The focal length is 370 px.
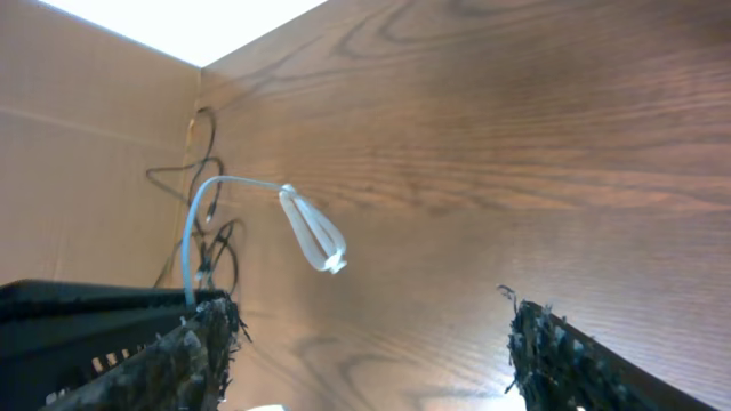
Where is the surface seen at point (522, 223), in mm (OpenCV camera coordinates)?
(156, 19, 360)

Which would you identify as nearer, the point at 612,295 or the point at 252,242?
the point at 612,295

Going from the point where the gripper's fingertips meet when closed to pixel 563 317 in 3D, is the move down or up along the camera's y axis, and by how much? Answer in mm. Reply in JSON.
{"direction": "down", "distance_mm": 66}

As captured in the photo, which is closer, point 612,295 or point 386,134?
point 612,295

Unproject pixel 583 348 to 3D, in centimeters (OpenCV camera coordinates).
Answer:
(4.2, 2.7, 6.9)

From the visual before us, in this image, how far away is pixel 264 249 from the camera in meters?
0.642

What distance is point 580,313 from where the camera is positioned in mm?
317

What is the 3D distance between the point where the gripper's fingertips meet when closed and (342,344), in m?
0.428

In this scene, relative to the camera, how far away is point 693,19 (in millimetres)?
292

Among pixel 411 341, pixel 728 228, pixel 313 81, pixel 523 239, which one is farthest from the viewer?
pixel 313 81

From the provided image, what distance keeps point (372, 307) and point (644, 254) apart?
11.40 inches

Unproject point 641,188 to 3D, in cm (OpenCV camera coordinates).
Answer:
(22.9, -1.2, 30.0)

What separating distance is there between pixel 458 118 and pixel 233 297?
1.695 feet

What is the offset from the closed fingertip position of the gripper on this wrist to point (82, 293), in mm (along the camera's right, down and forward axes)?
(-109, 0, 48)

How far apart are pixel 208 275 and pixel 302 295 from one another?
305 millimetres

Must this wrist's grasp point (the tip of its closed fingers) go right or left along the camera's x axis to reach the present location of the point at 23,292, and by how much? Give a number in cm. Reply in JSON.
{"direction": "left", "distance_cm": 12.5}

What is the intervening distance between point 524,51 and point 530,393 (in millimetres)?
381

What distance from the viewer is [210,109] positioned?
0.866m

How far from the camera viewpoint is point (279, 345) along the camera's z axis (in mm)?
582

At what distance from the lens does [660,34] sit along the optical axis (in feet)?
1.000

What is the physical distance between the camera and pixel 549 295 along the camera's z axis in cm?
33.5

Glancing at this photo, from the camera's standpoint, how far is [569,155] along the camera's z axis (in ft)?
1.114

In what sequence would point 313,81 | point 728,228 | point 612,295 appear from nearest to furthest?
point 728,228, point 612,295, point 313,81

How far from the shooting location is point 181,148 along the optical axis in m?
0.914

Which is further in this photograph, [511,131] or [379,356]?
[379,356]

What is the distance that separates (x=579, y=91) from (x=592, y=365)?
1.133ft
